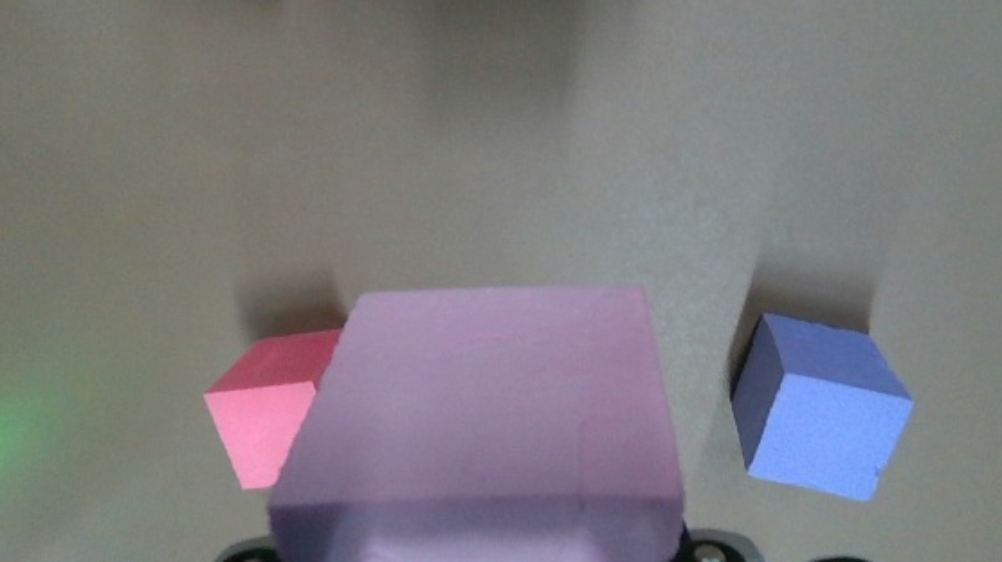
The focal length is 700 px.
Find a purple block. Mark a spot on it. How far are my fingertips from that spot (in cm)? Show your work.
Where the fingertips would meet: pixel (500, 485), depth: about 16.4 cm
Purple block: pixel (820, 400), depth: about 31.1 cm
Forward = object depth - fingertip depth = 31.1 - 16.4 = 14.7 cm
Right of the fingertips: about 13.3 cm
Down from the fingertips: about 1.6 cm
Total distance = sqrt(forward^2 + right^2 + down^2) = sqrt(14.7^2 + 13.3^2 + 1.6^2) = 19.9 cm
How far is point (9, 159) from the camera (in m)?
0.377
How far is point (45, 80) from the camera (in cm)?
35.9
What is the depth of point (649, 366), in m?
0.138
